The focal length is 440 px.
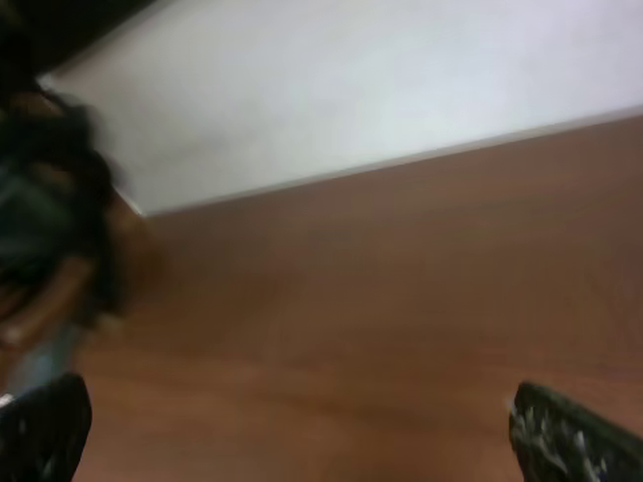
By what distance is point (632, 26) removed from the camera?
1.725 feet

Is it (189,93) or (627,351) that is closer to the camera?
(627,351)

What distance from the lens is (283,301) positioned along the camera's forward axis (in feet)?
1.981

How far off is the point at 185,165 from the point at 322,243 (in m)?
0.457

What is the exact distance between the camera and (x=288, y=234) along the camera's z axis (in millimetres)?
746

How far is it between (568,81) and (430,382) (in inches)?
17.68

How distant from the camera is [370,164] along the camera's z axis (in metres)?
0.788

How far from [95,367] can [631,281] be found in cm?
71.7

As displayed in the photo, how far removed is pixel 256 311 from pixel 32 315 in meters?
0.412

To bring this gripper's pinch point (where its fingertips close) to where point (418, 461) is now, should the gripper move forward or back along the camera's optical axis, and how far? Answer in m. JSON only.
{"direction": "forward", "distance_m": 0.262}

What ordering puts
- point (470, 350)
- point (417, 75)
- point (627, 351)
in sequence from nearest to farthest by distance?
1. point (627, 351)
2. point (470, 350)
3. point (417, 75)

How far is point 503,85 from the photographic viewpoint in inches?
24.38

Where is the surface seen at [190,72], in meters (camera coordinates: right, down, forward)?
(-0.244, -0.314, 0.798)

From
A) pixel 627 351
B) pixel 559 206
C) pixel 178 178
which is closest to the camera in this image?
pixel 627 351

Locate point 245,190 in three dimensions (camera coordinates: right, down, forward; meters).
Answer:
(-0.167, -0.110, 0.950)

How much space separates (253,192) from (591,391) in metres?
0.734

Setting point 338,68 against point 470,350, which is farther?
point 338,68

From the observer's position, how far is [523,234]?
508mm

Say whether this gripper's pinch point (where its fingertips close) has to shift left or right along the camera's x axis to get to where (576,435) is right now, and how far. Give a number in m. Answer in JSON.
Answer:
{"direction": "right", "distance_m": 0.047}

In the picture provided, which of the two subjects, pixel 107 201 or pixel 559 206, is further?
pixel 559 206

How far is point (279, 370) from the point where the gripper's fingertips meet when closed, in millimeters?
429

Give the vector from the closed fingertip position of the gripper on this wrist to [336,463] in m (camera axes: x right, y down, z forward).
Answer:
(0.017, 0.163, 0.290)

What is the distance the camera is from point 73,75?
911 millimetres

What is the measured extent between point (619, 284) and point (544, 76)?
0.323 meters

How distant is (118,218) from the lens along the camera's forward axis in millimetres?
1119

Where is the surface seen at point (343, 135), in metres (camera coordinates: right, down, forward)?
(0.038, -0.185, 0.769)

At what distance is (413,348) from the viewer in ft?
1.466
